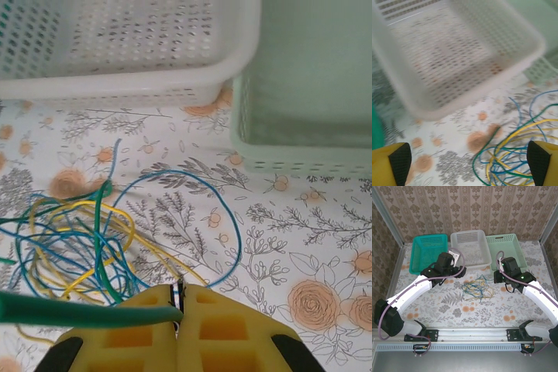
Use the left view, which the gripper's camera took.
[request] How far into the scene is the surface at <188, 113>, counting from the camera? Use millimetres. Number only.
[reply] 316
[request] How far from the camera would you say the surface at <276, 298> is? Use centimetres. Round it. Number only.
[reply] 26
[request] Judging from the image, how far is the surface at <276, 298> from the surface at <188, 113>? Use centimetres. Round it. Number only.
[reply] 19
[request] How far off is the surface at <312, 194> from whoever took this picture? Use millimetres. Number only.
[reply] 274
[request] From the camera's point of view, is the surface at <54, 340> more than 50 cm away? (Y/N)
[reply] N.
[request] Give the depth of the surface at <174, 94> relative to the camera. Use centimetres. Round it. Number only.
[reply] 26
